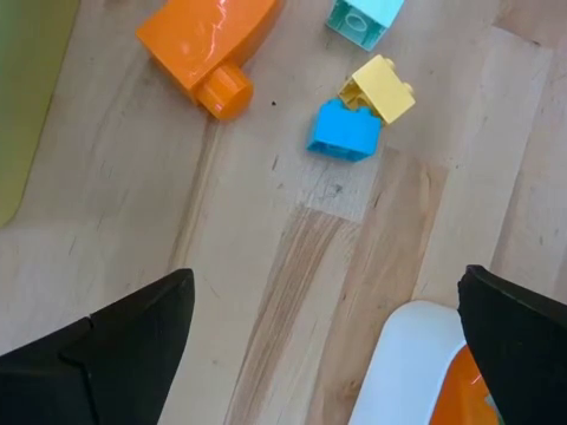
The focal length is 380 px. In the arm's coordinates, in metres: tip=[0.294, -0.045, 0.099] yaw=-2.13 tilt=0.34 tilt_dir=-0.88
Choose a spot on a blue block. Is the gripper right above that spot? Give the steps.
Blue block: pixel (344, 130)
Spot straight below the gripper: (285, 244)
Gap right in the picture: about 0.027 m
Gap up in the picture: about 0.059 m
Picture right, in the arm's axes = (cos(yaw), sin(yaw)) = (cos(-2.13), sin(-2.13)) = (-0.531, -0.848)
Picture up, in the arm's axes = (-sin(yaw), cos(yaw)) = (0.848, -0.531)
Move = gap right * picture right + gap up * picture up = 0.027 * (-0.531, -0.848) + 0.059 * (0.848, -0.531) = (0.036, -0.054) m
Target = tip + move = (0.294, -0.045) + (0.036, -0.054) = (0.330, -0.099) m
Length of the move = sqrt(0.036^2 + (-0.054)^2) = 0.065 m
Lined up (within 0.02 m)? 0.065 >= 0.02, so no
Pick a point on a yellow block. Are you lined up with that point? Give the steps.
Yellow block: pixel (383, 87)
Spot straight below the gripper: (285, 244)
Gap right in the picture: about 0.047 m
Gap up in the picture: about 0.081 m
Picture right, in the arm's axes = (cos(yaw), sin(yaw)) = (cos(-2.13), sin(-2.13)) = (-0.531, -0.848)
Picture up, in the arm's axes = (-sin(yaw), cos(yaw)) = (0.848, -0.531)
Move = gap right * picture right + gap up * picture up = 0.047 * (-0.531, -0.848) + 0.081 * (0.848, -0.531) = (0.044, -0.083) m
Target = tip + move = (0.294, -0.045) + (0.044, -0.083) = (0.338, -0.128) m
Length of the move = sqrt(0.044^2 + (-0.083)^2) = 0.094 m
Lined up (within 0.02 m)? 0.094 >= 0.02, so no
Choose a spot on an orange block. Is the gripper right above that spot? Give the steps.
Orange block: pixel (203, 47)
Spot straight below the gripper: (285, 244)
Gap right in the picture: about -0.042 m
Gap up in the picture: about 0.097 m
Picture right, in the arm's axes = (cos(yaw), sin(yaw)) = (cos(-2.13), sin(-2.13)) = (-0.531, -0.848)
Picture up, in the arm's axes = (-sin(yaw), cos(yaw)) = (0.848, -0.531)
Move = gap right * picture right + gap up * picture up = -0.042 * (-0.531, -0.848) + 0.097 * (0.848, -0.531) = (0.105, -0.016) m
Target = tip + move = (0.294, -0.045) + (0.105, -0.016) = (0.399, -0.061) m
Length of the move = sqrt(0.105^2 + (-0.016)^2) = 0.106 m
Lined up (within 0.02 m)? 0.106 >= 0.02, so no
